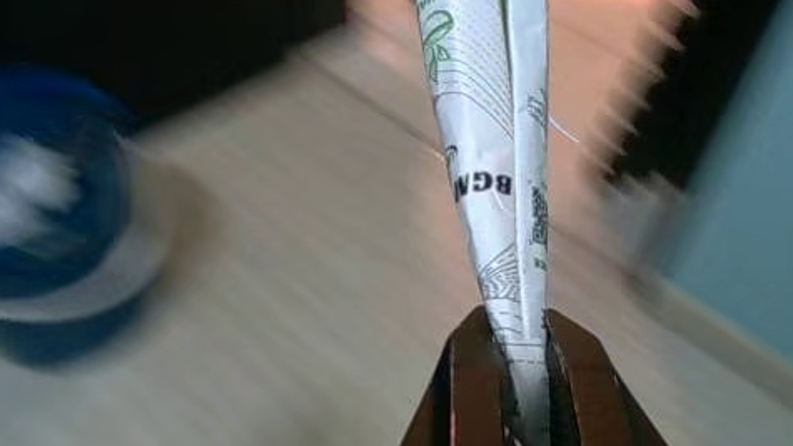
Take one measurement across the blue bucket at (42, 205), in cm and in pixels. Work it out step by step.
Actual span ≈ 39.3 cm
Edges: (42, 70), (42, 364)
Span in the image = 364 - 70 = 294 px
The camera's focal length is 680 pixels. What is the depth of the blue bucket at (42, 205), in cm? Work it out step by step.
Distance = focal length · actual span / span in the image = 680 · 39.3 / 294 = 90.9 cm
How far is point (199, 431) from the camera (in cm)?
88.6
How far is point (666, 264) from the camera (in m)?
1.00
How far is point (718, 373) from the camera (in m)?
1.01
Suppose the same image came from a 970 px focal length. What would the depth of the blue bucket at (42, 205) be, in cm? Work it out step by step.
Distance = focal length · actual span / span in the image = 970 · 39.3 / 294 = 129.7 cm
